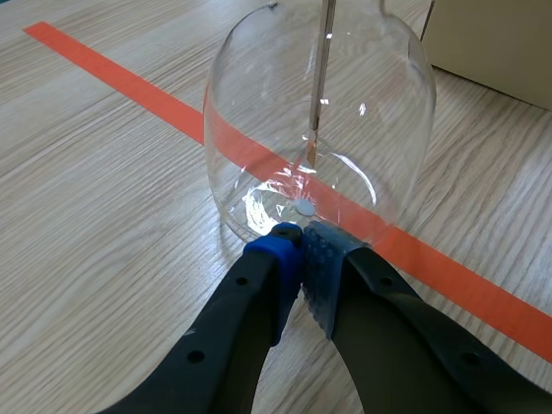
Q: What's the length of the vector from the thin rod at 321,67 to the point at 21,270?
A: 6.4 inches
Q: Is the distance from the camera to the point at 123,109 greater than the distance to the thin rod at 321,67?
A: Yes
Q: What's the z-distance of the point at 156,303 from the camera?
A: 6.6 inches
Q: Which lies at the greater depth: the point at 450,33 or the point at 21,270?
A: The point at 450,33
Q: i need the depth for the point at 128,371
A: 5.9 inches
Q: What depth does the camera see the point at 524,351 at?
A: 6.0 inches
Q: What's the depth of the point at 116,280 in this frame?
A: 6.9 inches
